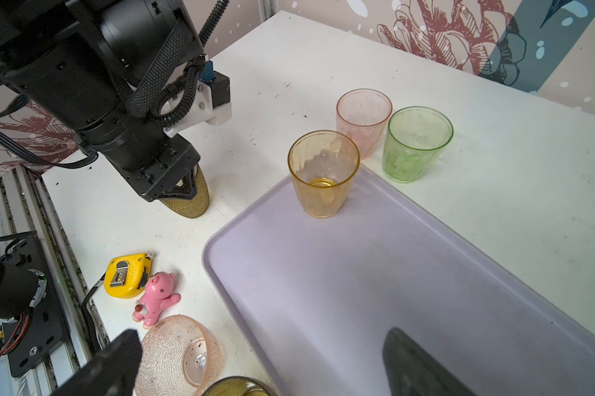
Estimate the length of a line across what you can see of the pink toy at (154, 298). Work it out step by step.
Physical size ≈ 3.6 cm
Edge pixels: (145, 288), (164, 309)
Size in pixels = √((164 − 145)² + (309 − 288)²) = 28 px
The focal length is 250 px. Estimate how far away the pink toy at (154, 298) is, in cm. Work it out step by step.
Distance from the camera = focal length × physical size / size in pixels = 250 × 3.6 / 28 = 32.1 cm
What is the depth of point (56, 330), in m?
0.328
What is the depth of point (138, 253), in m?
0.379
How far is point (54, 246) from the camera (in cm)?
42.2
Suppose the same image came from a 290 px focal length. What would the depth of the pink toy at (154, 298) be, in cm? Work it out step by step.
Distance from the camera = focal length × physical size / size in pixels = 290 × 3.6 / 28 = 37.3 cm
